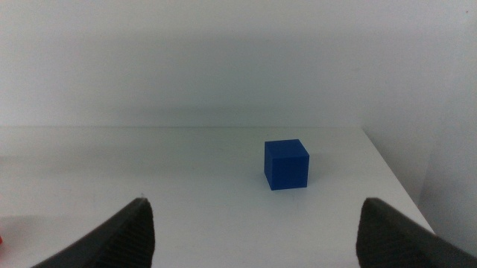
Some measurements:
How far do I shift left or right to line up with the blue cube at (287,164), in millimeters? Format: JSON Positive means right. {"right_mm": 58}
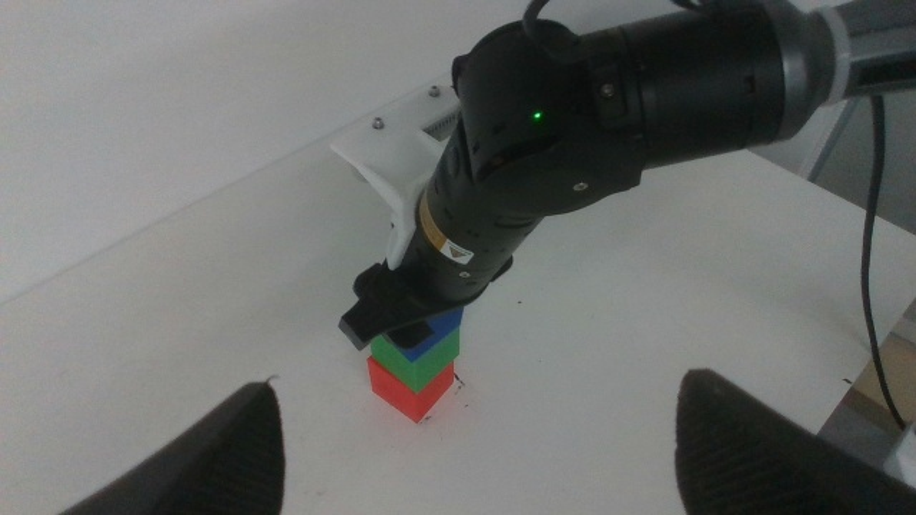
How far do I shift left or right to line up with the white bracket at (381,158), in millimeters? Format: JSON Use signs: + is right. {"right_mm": -45}
